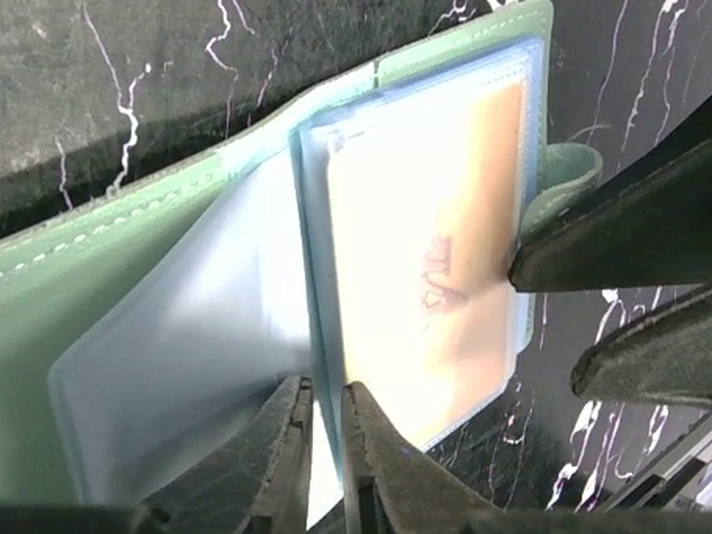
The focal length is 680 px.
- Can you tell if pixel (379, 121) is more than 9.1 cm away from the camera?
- yes
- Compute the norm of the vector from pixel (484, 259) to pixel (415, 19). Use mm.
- It's about 56 mm.
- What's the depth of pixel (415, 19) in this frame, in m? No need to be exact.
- I'd say 0.14 m.
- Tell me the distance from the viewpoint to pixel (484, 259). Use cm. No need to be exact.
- I'd estimate 16 cm.
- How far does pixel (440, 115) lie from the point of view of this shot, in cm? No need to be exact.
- It's about 14 cm away.
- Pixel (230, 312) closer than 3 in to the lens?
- no
